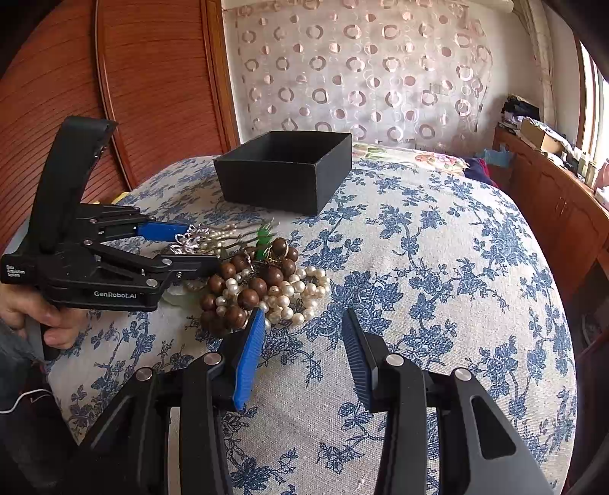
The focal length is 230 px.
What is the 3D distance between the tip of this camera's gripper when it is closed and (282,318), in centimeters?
2.2

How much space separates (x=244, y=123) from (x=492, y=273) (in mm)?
2504

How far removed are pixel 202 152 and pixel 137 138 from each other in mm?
456

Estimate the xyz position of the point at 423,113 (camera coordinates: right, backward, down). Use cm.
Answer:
(101.6, -151.5, -120.9)

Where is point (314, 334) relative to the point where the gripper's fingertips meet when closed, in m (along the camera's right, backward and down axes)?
(0.006, -0.012, 0.012)

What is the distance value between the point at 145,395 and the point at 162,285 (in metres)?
0.084

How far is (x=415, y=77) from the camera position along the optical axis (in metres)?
1.324

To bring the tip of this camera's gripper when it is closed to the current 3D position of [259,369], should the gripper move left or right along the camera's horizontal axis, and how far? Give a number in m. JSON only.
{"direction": "left", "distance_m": 0.027}

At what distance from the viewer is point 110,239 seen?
14.7 cm

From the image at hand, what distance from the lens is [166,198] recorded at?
31.7 cm

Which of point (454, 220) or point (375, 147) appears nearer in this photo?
point (454, 220)

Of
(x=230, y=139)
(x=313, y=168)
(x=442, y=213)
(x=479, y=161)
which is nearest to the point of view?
(x=313, y=168)

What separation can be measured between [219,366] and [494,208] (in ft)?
1.109

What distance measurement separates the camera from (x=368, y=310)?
0.150m

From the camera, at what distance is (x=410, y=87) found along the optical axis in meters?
1.409

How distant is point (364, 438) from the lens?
0.091m

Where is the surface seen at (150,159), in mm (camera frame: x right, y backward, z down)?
(-690, -826, -437)

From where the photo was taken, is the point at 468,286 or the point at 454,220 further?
the point at 454,220

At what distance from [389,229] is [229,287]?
5.98 inches

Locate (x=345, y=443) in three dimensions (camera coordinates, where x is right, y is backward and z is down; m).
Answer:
(0.021, -0.091, 0.095)

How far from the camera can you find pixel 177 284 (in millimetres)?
181

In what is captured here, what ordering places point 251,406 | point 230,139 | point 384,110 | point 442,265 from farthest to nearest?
point 384,110
point 230,139
point 442,265
point 251,406

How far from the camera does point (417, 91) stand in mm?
1409

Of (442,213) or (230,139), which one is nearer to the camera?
(442,213)

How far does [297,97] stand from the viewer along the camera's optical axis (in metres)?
1.779

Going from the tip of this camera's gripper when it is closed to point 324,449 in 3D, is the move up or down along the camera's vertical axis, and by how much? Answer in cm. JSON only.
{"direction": "down", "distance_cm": 6.2}

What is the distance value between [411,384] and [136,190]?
0.528m
